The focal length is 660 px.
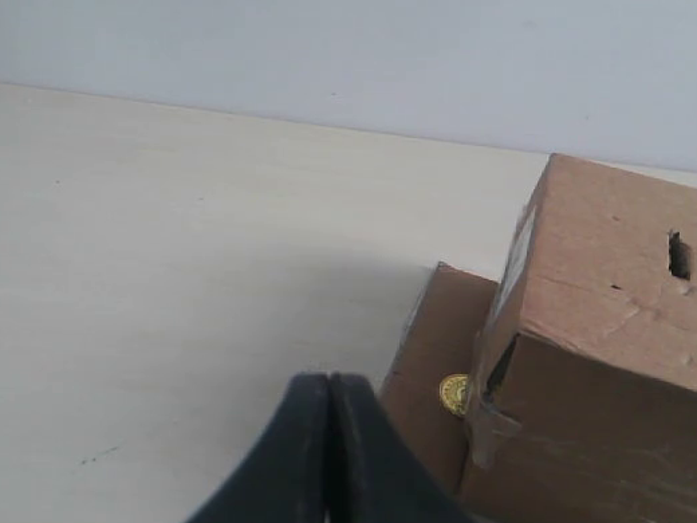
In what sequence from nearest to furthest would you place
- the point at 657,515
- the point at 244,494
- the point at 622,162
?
the point at 244,494 < the point at 657,515 < the point at 622,162

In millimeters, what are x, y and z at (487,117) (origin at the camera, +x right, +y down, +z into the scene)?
(140, -146, 668)

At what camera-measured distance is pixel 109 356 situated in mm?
378

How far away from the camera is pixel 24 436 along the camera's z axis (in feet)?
1.08

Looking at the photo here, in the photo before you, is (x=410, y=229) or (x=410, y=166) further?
(x=410, y=166)

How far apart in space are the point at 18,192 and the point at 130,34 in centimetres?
21.0

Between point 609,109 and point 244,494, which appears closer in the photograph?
point 244,494

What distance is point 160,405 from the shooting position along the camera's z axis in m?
0.35

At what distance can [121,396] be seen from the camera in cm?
35.6

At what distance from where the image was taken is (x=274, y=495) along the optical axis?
0.08 m

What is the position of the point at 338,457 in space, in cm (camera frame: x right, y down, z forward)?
(-0.1, 2.8, 9.3)

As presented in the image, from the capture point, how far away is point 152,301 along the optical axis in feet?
1.38

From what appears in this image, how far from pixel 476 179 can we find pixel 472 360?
0.843 ft

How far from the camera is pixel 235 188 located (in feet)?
1.80

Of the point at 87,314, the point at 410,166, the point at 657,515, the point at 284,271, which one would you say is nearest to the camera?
the point at 657,515

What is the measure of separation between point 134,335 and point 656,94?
53.6 centimetres

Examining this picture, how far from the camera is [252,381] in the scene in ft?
1.23

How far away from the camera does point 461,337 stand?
1.389ft

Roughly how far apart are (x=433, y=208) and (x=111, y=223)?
26.0 centimetres

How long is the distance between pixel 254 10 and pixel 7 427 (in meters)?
0.43

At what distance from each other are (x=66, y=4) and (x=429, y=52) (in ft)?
1.13

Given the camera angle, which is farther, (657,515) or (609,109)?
(609,109)

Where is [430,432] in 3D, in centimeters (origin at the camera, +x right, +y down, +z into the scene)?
(4.4, 9.1, 35.7)
